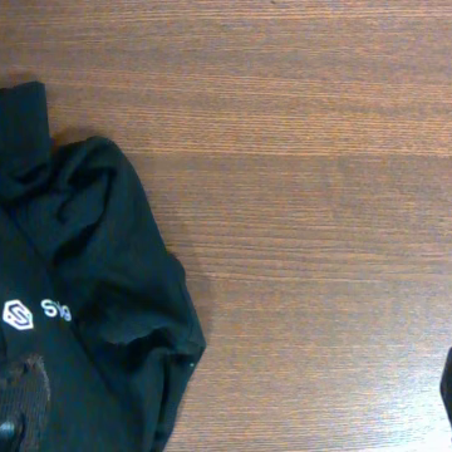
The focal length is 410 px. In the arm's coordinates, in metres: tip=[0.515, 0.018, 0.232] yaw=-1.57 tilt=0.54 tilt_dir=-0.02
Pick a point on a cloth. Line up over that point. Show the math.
Cloth: pixel (55, 283)
Where the gripper would land: (243, 293)
Gap right in the picture ~ -0.130 m
Gap up in the picture ~ 0.010 m
Picture right, in the arm's axes = (cos(yaw), sin(yaw)) = (cos(-1.57), sin(-1.57)) = (0.001, -1.000)
Picture up, in the arm's axes = (-sin(yaw), cos(yaw)) = (1.000, 0.001)
Move = gap right * picture right + gap up * picture up = -0.130 * (0.001, -1.000) + 0.010 * (1.000, 0.001) = (0.010, 0.130) m
New position = tip + move = (0.515, 0.018) + (0.010, 0.130) = (0.525, 0.148) m
Distance to move = sqrt(0.010**2 + 0.130**2) = 0.130 m
Lined up already (within 0.02 m)? 0.130 >= 0.02, so no
